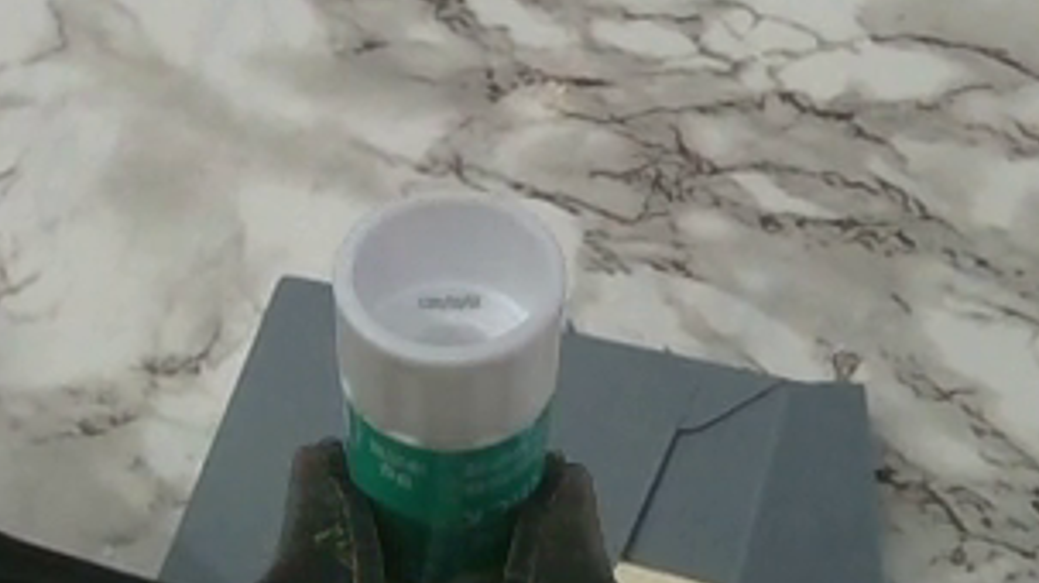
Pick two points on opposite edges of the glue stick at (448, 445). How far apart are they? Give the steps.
True size ≈ 1.8 cm
Endpoints: (348, 445), (546, 445)
Size in pixels = 546 − 348 = 198 px
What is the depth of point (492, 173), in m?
0.284
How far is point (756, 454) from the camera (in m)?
0.240
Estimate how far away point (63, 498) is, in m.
0.280
